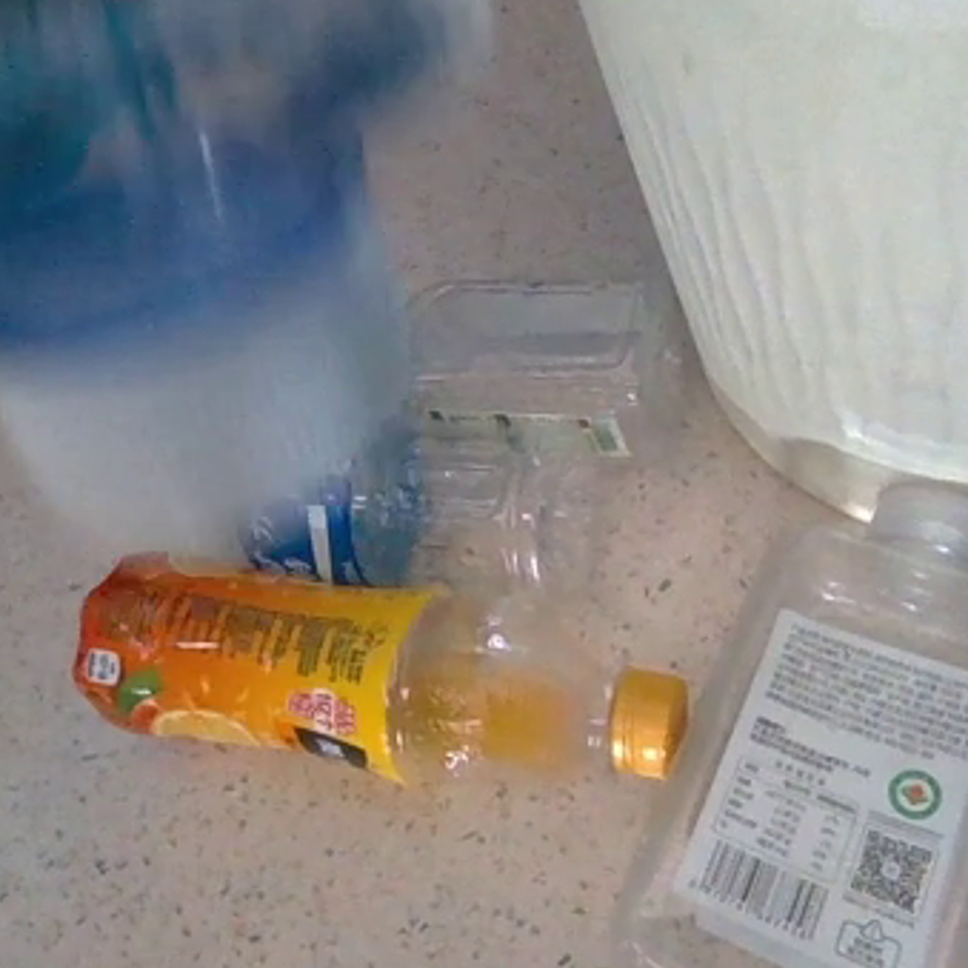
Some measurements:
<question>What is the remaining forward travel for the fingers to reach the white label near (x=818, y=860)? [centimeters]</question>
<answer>13.0 cm.</answer>
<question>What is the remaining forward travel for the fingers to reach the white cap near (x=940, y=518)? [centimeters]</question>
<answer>21.4 cm.</answer>
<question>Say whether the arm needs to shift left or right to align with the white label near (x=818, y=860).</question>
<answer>Right.</answer>
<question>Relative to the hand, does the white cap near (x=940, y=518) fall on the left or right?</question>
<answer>Right.</answer>
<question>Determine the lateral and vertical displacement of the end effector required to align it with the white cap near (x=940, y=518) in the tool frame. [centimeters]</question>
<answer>14.3 cm to the right; 11.3 cm down.</answer>
